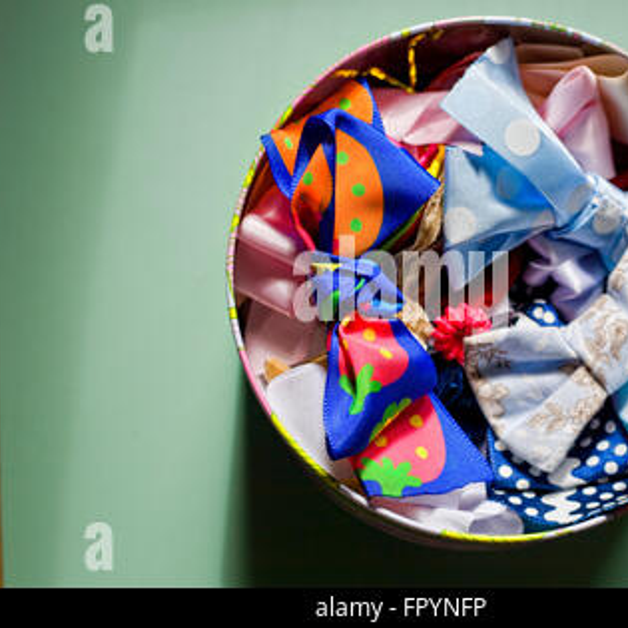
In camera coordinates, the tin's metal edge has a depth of 44.6 cm.
